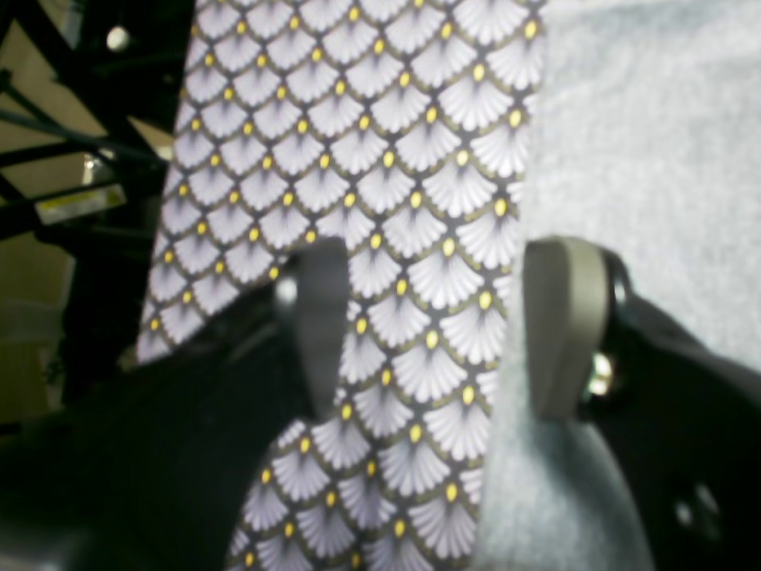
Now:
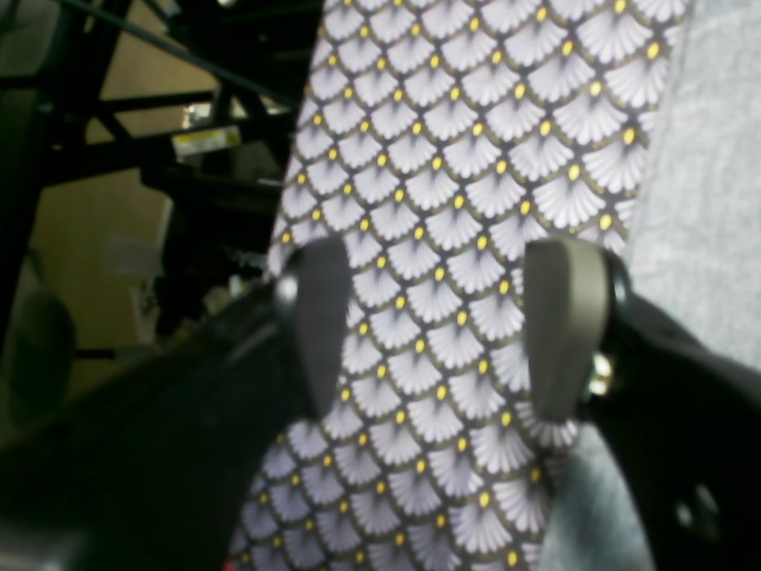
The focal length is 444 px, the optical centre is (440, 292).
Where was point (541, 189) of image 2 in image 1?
[416, 267]
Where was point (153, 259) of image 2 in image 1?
[55, 322]
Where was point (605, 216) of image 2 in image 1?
[484, 294]
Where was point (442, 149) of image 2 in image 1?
[315, 222]
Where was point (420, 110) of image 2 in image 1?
[291, 179]
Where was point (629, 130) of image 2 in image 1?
[500, 201]
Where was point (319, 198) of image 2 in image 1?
[189, 279]
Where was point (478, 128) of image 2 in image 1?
[350, 199]
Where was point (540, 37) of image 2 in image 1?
[405, 102]
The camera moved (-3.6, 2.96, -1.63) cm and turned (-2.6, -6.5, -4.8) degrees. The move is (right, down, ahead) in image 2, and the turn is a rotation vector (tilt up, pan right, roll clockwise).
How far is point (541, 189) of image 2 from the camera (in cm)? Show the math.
Match in image 1: (416, 267)
Lens distortion: small
Without the rotation = (416, 267) rotated by (2.6, 6.5, 4.8) degrees = (469, 247)
Shift in x = 469 - 541 = -72 px
Pixels from centre = 469 - 440 = 29 px
Depth = (focal length * move right - pixels from centre * move ahead) / shift = (444 * (-3.6) - 29 * (-1.63)) / (-72) = (-1598.4 - (-47.27)) / (-72) = -1551.13 / (-72) = 21.5 cm
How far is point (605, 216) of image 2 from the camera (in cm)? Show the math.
Match in image 1: (484, 294)
Lens distortion: small
Without the rotation = (484, 294) rotated by (2.6, 6.5, 4.8) degrees = (536, 280)
Shift in x = 536 - 605 = -69 px
Pixels from centre = 536 - 440 = 96 px
Depth = (focal length * move right - pixels from centre * move ahead) / shift = (444 * (-3.6) - 96 * (-1.63)) / (-69) = (-1598.4 - (-156.48)) / (-69) = -1441.92 / (-69) = 20.9 cm
